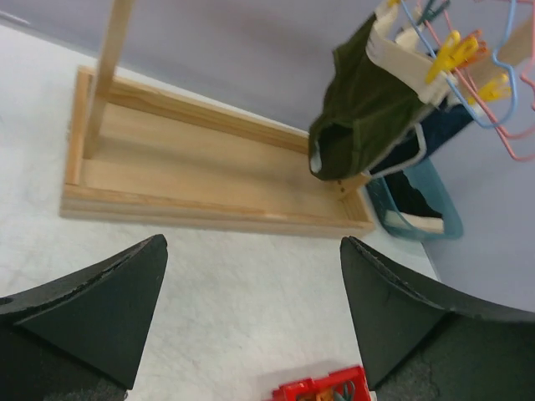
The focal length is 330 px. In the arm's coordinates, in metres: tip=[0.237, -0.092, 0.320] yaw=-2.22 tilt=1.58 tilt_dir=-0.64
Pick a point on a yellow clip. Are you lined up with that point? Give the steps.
Yellow clip: at (456, 52)
Where the gripper would land if lowered vertically: (111, 372)
Error right in the picture: about 0.190 m
Error up in the picture: about 0.265 m
Picture right, in the arm's axes = (cos(yaw), sin(yaw)) = (cos(-2.22), sin(-2.22)) = (-0.605, -0.797)
Picture up, in the arm's axes = (-sin(yaw), cos(yaw)) = (0.797, -0.605)
Move = error right * picture right + error up * picture up = 0.190 * (-0.605, -0.797) + 0.265 * (0.797, -0.605) = (0.096, -0.312) m
Goal = tip + move = (0.237, -0.092) + (0.096, -0.312) = (0.333, -0.404) m
Length of the move = sqrt(0.096^2 + (-0.312)^2) = 0.326 m
Lined up (within 0.02 m)? 0.326 >= 0.02, so no
